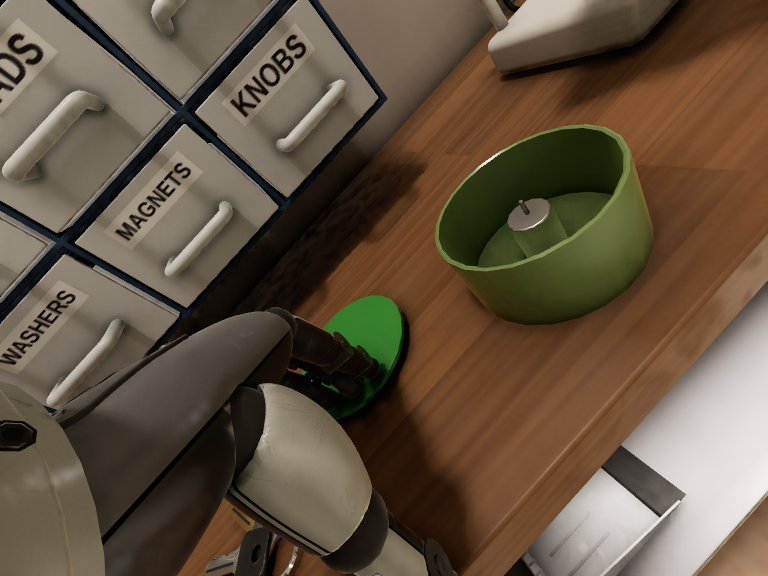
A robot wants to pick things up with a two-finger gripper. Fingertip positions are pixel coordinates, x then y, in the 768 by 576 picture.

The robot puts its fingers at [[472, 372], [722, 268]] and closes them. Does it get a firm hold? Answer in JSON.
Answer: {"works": false, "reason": "slips"}

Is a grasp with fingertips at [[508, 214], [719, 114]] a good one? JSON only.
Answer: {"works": false, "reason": "finger_hits_object"}

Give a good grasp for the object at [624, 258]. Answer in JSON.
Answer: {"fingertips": [[459, 282], [649, 184]]}

